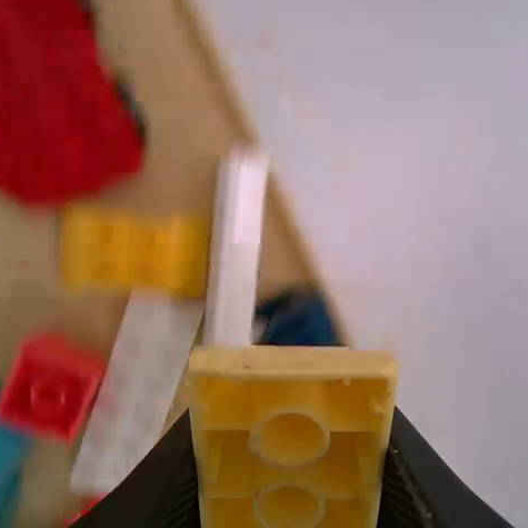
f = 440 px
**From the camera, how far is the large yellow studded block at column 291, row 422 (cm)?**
Roughly 7.2 cm.

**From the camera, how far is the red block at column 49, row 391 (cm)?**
Roughly 17.7 cm.

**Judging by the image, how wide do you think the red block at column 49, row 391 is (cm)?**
Roughly 3.3 cm.

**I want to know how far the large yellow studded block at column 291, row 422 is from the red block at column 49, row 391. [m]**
Roughly 0.146 m.

